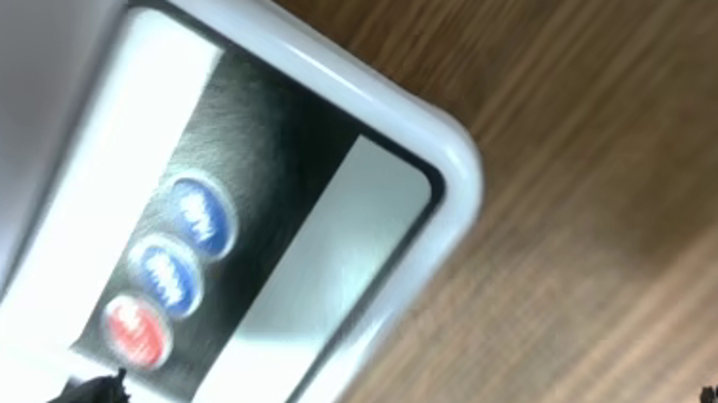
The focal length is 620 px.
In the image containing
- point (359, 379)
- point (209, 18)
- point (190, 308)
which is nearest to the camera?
point (209, 18)

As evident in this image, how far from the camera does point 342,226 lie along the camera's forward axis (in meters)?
0.10

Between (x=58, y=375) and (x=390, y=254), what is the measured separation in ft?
0.23

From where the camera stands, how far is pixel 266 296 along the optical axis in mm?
111

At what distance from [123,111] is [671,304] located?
101 mm

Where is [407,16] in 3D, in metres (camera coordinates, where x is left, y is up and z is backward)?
(-0.008, 0.031, -0.105)

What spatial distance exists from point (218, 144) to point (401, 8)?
0.04 m

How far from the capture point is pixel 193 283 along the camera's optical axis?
0.366 feet

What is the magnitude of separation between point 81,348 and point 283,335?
38 mm

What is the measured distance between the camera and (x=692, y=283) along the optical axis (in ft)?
0.36

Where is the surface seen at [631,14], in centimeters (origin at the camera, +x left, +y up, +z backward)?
(-4.4, 3.0, -9.6)

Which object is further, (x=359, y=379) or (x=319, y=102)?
(x=359, y=379)

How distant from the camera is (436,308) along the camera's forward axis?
0.405 feet

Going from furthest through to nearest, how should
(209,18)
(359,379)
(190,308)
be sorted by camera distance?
(359,379), (190,308), (209,18)

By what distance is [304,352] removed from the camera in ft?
0.38

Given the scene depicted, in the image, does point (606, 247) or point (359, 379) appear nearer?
point (606, 247)

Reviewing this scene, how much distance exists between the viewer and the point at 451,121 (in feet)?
0.34

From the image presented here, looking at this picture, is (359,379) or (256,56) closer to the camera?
(256,56)

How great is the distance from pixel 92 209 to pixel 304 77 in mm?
43

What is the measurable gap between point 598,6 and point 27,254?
0.344ft

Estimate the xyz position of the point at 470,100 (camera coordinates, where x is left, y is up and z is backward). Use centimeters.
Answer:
(-2.0, 1.8, -10.7)

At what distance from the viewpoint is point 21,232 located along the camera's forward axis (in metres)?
0.11

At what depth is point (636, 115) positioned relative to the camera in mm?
101
